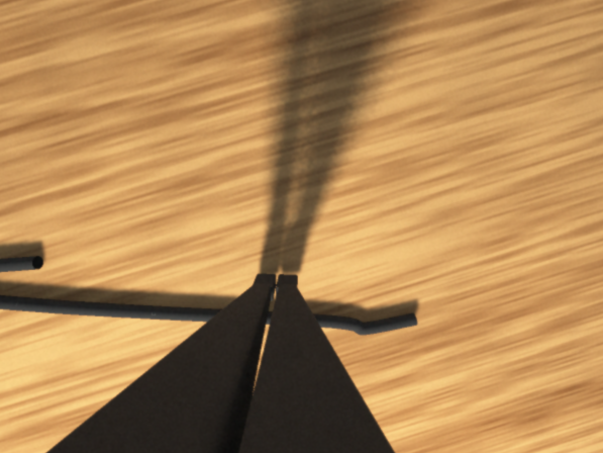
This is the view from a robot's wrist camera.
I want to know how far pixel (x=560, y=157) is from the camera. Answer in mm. 153 millimeters
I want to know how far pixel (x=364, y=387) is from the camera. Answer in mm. 168 millimeters
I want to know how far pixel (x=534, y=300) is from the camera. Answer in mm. 165 millimeters
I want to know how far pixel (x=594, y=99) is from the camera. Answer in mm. 149 millimeters
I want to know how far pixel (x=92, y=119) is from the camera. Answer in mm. 141 millimeters
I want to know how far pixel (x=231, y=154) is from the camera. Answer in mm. 146 millimeters
